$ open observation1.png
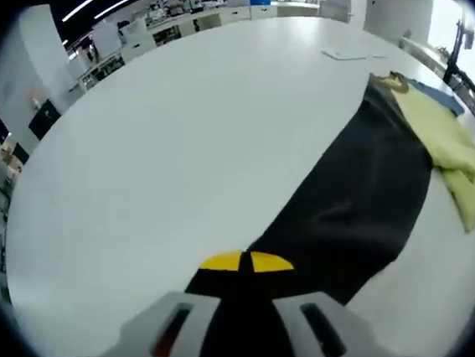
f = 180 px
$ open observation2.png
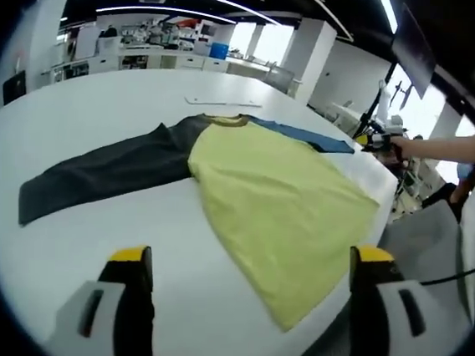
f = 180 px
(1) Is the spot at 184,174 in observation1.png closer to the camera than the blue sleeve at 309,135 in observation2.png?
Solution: Yes
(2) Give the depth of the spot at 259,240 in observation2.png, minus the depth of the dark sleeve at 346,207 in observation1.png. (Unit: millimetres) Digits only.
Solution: 83
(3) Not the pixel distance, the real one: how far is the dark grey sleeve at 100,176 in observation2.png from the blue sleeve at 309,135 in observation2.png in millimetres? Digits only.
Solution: 576
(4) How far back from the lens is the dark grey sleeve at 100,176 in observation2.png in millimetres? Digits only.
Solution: 204
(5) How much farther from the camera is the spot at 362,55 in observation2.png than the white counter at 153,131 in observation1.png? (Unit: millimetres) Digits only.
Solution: 2891
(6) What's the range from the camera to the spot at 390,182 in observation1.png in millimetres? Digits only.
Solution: 126
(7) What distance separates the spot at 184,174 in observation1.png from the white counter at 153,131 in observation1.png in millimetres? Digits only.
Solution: 98
